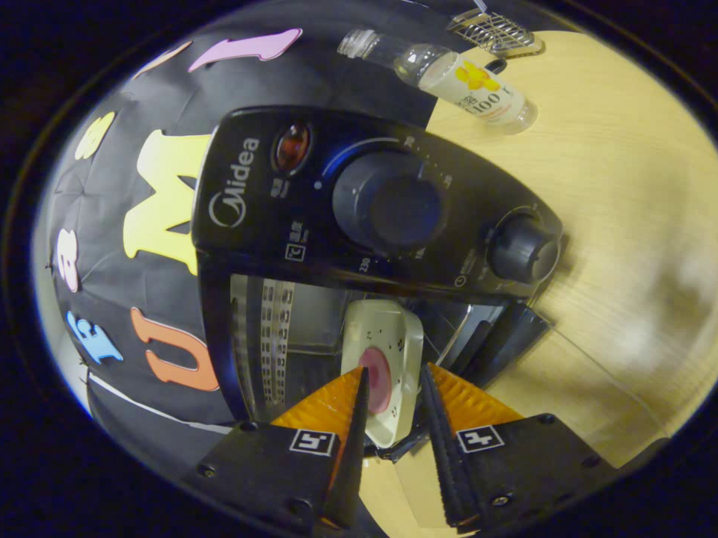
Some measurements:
What's the z-distance of the spot at pixel x=510, y=394 from the camera (centimeters)? 14.2 cm.
Would you say the spot at pixel x=582, y=344 or the spot at pixel x=212, y=247 is farther from the camera? The spot at pixel x=582, y=344.
Find the depth of the black control panel located at x=372, y=202. Report lengths in centimeters. 6.8 cm.
Estimate the distance between the camera and the spot at pixel x=310, y=205. Report lengths in centimeters. 7.6 cm.
How far does the spot at pixel x=547, y=125 lie from the point of view of this shot (centimeters)? 13.3 cm.
